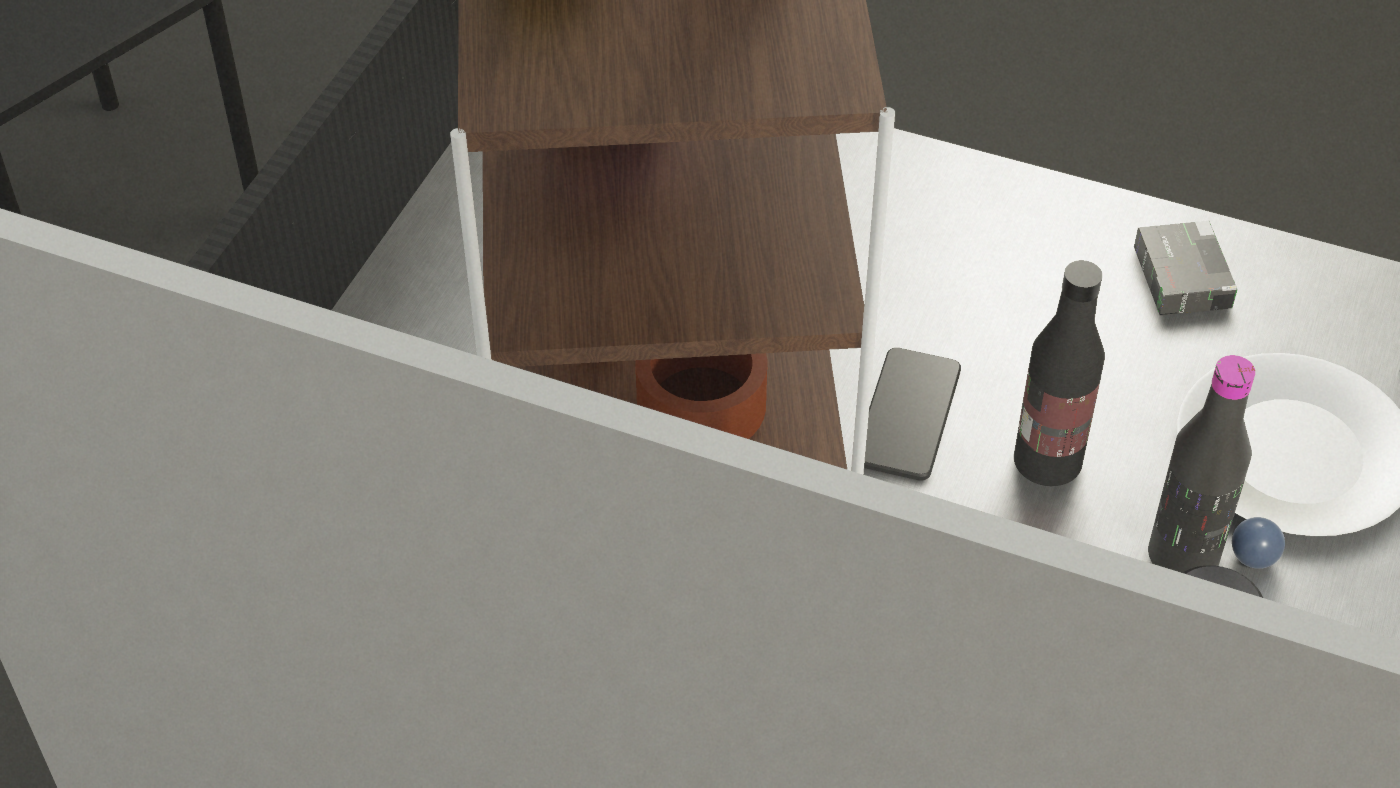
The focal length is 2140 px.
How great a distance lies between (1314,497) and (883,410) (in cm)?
37.5

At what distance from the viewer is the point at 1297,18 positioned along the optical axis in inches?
142.71

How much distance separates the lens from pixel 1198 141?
11.230ft

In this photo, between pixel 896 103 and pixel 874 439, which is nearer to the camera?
pixel 874 439

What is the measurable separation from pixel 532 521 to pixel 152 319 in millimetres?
246

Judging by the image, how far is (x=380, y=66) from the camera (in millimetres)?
1926

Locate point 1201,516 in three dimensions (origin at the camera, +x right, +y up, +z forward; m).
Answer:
(0.400, -0.098, 1.704)

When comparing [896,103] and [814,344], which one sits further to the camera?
[896,103]

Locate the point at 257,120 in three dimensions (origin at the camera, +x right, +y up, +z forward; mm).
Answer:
(-717, 443, 3461)

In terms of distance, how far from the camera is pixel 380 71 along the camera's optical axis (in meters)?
1.929

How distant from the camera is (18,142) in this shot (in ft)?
11.247

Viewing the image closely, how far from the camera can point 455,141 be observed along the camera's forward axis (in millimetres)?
1255

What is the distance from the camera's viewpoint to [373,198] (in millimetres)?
1993

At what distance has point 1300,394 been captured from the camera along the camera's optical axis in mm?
1897

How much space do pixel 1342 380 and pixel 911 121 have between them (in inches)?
64.28

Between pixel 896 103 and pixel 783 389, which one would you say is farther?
pixel 896 103

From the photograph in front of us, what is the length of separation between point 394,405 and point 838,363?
0.801 metres
